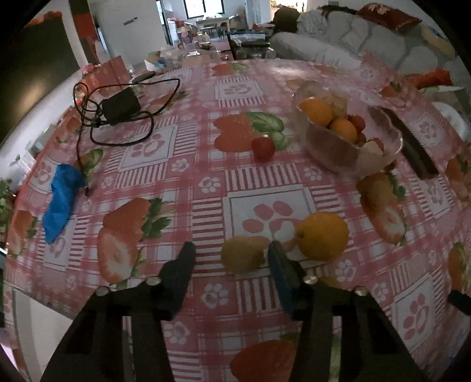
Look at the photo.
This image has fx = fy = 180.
Picture this frame reflected across its horizontal center line. On which side of the greenish-yellow fruit at (242, 257), right or left, does the orange at (322, 236) land?
right
To centre the orange at (322, 236), which direction would be counterproductive to pan, left or right?
left
